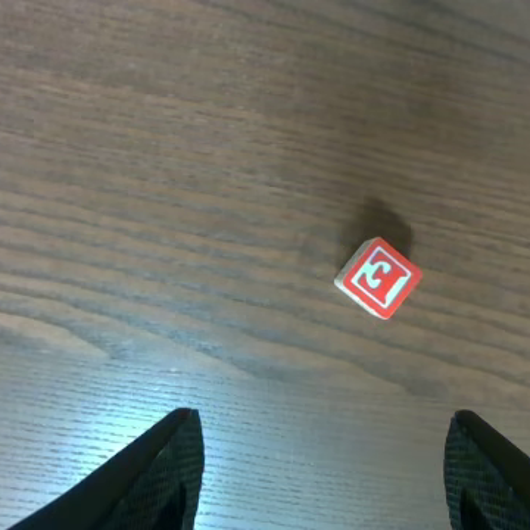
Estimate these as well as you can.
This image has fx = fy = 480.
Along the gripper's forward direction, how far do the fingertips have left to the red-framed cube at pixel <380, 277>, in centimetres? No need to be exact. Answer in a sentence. Counting only the direction the gripper points, the red-framed cube at pixel <380, 277> is ahead of the jaw tips by 14 cm.
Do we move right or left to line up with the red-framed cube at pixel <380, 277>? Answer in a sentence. To reach the red-framed cube at pixel <380, 277>, the hand has to go right.
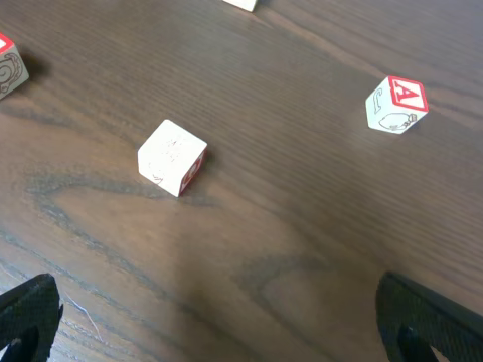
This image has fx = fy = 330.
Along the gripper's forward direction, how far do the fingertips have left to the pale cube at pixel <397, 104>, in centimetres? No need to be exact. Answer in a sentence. Counting only the direction the gripper points, the pale cube at pixel <397, 104> is ahead of the jaw tips by 17 cm.
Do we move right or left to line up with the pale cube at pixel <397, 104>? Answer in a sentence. To reach the pale cube at pixel <397, 104>, the hand has to go right.
